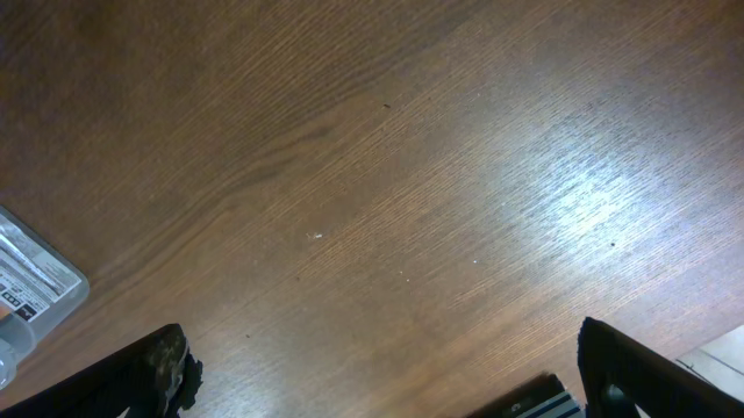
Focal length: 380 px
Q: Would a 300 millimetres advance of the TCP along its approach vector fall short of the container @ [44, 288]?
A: nope
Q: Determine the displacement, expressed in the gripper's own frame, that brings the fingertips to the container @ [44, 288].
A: 24.3 centimetres to the left, 10.0 centimetres down, 15.5 centimetres forward
